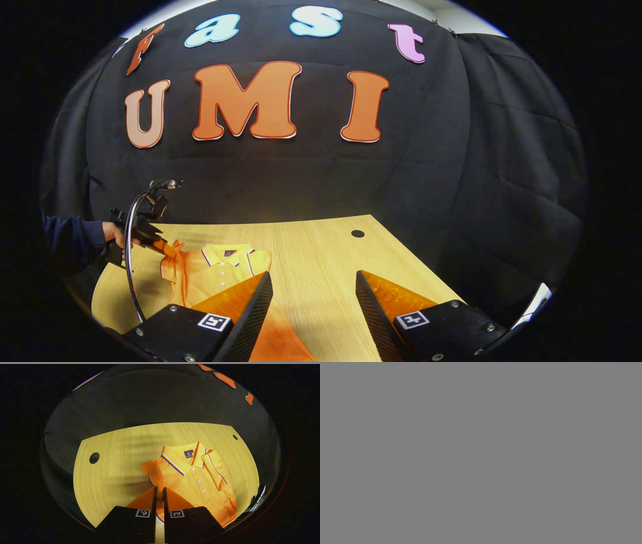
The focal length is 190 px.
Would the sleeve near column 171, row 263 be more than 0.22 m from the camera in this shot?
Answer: yes
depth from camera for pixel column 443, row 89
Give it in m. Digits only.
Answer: 0.575
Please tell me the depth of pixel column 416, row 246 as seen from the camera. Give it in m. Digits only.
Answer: 0.751
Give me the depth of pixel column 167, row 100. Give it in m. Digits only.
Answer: 0.418
